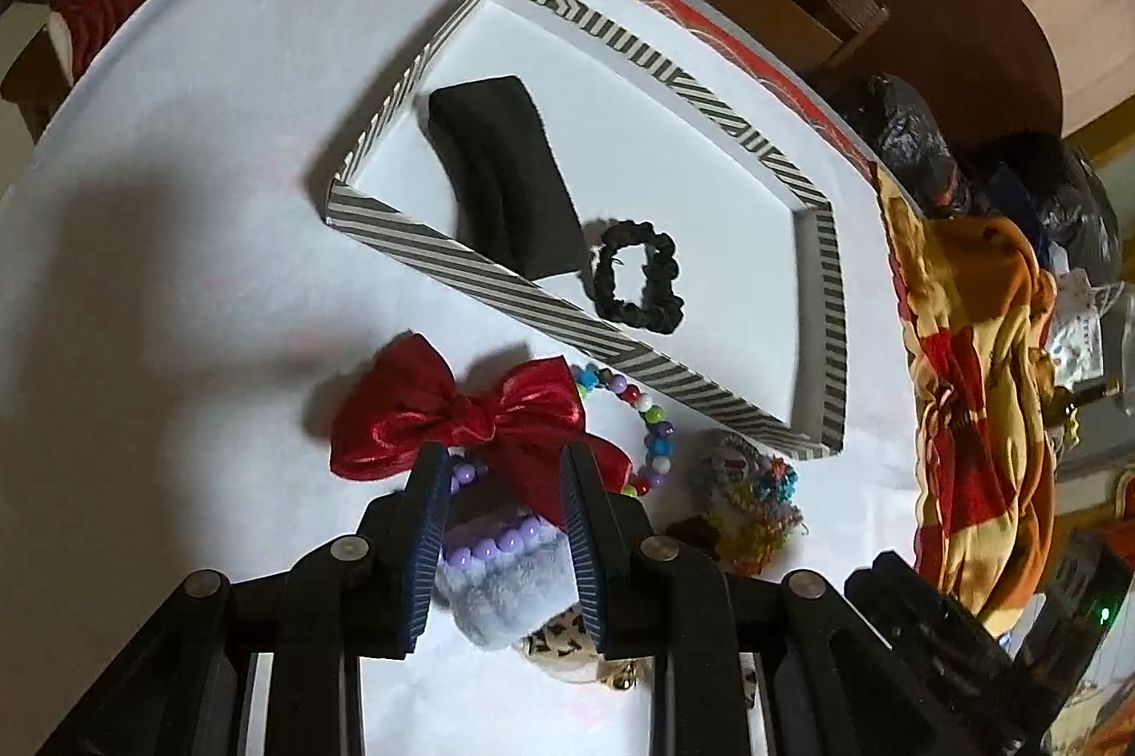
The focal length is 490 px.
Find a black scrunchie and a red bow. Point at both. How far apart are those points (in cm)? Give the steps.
Black scrunchie: at (660, 309), depth ≈ 25.0 cm
Red bow: at (407, 404), depth ≈ 17.8 cm
Gap across the image ≈ 12.3 cm
Depth gap = 25.0 - 17.8 = 7.2 cm
Distance = √(gap across the image² + depth gap²) = √(12.3² + 7.2²) = 14.3 cm
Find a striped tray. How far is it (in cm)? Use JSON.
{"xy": [820, 360], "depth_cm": 30.4}
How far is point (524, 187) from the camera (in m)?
0.212
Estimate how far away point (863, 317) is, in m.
0.400
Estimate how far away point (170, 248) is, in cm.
17.0
